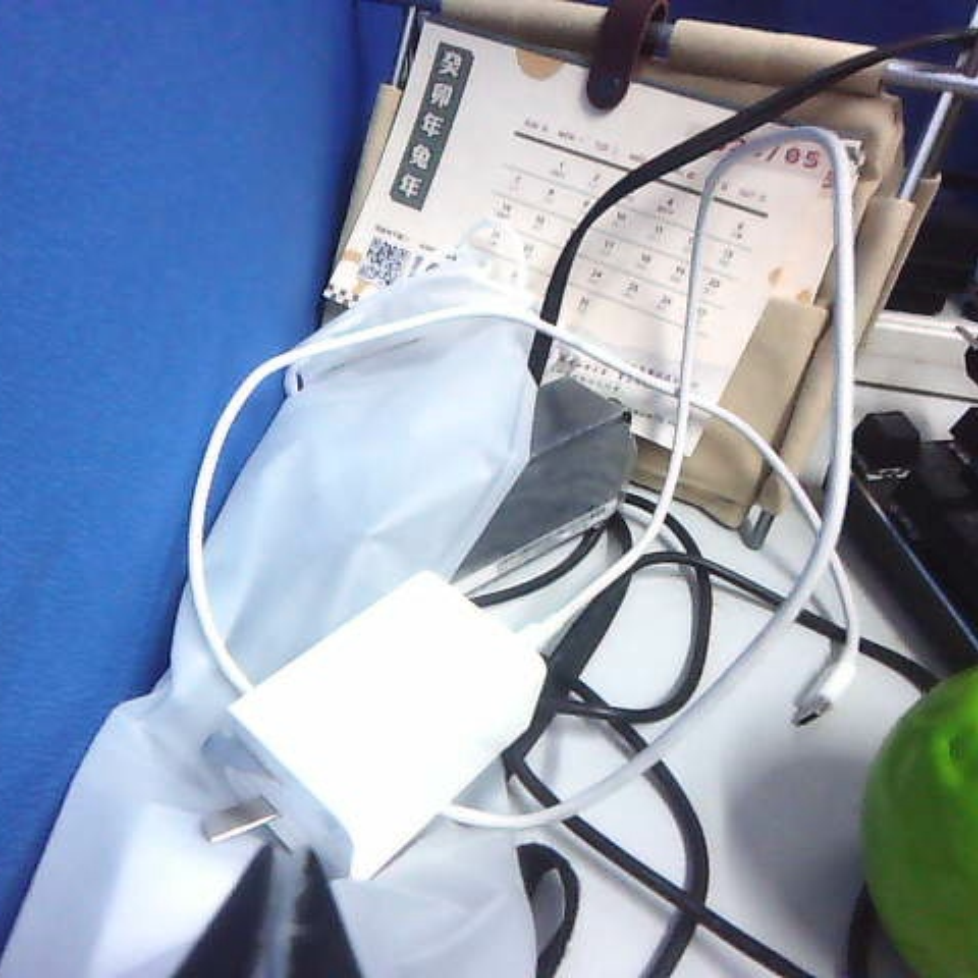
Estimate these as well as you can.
- What's the along-axis gap between the gripper tips and the desk calendar?
- 26.8cm.
- Determine whether the gripper is lined up with the white charger to a tolerance of 3.2cm.
- No.
- The desk calendar - right of the hand or not?
- Yes.
- Is the white charger still farther away than 20cm along the line the tool tip is pointing?
- No.
